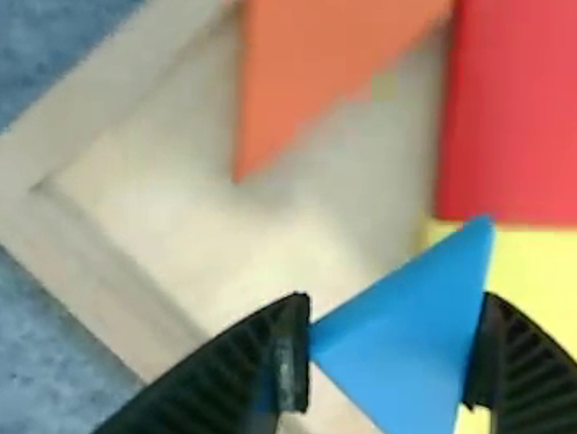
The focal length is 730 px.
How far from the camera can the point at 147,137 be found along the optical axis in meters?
0.138

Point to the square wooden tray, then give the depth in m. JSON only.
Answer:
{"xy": [168, 204], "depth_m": 0.141}

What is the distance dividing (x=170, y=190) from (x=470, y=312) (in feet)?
0.201

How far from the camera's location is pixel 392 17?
124mm

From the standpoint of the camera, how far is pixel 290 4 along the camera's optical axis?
12.4 centimetres

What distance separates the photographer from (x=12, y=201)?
0.136 meters

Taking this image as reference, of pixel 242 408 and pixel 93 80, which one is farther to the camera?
pixel 93 80

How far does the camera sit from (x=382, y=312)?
0.111 m

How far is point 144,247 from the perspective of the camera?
143 mm

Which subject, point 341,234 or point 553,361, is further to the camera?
point 341,234

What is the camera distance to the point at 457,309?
0.110 meters

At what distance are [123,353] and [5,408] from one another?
30 millimetres

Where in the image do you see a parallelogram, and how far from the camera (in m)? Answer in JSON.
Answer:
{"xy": [338, 2], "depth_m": 0.124}

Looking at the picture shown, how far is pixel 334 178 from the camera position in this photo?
13.9cm

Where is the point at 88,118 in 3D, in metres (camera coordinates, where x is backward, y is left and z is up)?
(-0.132, 0.035, 0.017)

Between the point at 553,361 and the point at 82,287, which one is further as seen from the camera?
the point at 82,287

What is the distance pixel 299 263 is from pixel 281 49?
0.042m

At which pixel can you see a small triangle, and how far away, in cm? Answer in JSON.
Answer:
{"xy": [403, 366], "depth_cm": 11.2}

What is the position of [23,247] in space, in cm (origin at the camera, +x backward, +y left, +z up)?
(-13.8, 4.7, -0.5)

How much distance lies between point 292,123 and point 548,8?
0.049 m

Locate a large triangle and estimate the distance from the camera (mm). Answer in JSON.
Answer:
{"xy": [558, 100], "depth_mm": 126}
